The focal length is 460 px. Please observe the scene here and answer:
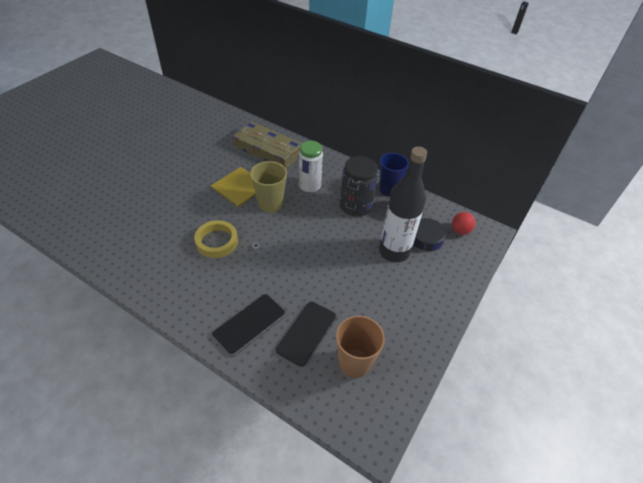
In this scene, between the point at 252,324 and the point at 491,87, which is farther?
the point at 491,87

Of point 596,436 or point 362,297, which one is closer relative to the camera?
point 362,297

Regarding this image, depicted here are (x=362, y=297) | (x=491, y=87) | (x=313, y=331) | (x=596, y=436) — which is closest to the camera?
(x=313, y=331)

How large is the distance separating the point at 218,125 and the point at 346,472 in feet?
3.65

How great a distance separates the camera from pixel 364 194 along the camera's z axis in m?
1.13

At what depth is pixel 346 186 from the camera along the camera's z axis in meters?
1.13

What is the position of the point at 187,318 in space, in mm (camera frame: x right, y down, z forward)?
(-284, 163, 979)

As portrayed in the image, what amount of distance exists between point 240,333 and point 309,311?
15.2cm

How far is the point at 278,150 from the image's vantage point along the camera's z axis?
1.30m

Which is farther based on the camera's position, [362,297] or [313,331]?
[362,297]

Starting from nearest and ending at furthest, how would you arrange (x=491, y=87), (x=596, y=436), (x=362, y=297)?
(x=362, y=297) < (x=491, y=87) < (x=596, y=436)

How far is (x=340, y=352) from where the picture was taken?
847 millimetres

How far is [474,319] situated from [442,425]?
43.6 cm

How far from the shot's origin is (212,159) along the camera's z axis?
1320 mm

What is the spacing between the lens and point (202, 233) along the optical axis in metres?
1.12

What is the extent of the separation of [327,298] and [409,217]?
0.25m

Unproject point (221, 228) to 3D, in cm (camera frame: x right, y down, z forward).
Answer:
(-24.6, -3.3, 113.8)

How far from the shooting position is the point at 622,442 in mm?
1466

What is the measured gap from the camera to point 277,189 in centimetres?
112.8

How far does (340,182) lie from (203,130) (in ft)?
1.52

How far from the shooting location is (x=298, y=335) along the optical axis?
0.95m

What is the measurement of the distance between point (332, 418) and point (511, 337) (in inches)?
42.57

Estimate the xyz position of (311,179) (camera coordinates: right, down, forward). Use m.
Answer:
(-0.026, -0.161, 1.208)
